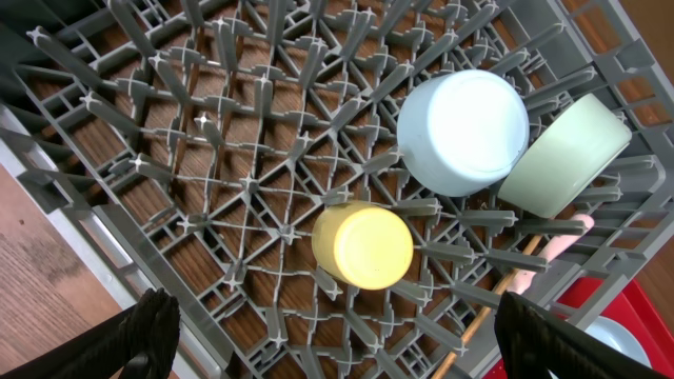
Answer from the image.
Q: The distance from the gripper fingertips to the pale green bowl at (586, 137) is what? Reply in plain English.
A: Looks like 26.1 centimetres.
